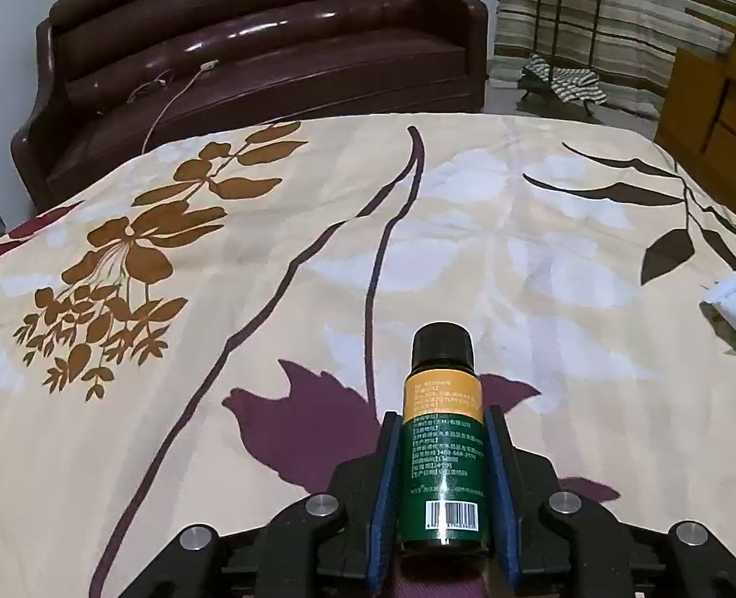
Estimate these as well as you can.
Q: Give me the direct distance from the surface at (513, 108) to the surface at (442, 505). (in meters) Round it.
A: 2.01 m
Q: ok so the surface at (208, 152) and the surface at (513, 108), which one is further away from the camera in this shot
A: the surface at (513, 108)
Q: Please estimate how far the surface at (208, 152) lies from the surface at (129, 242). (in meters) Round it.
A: 0.15 m
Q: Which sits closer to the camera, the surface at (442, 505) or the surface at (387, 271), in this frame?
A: the surface at (442, 505)
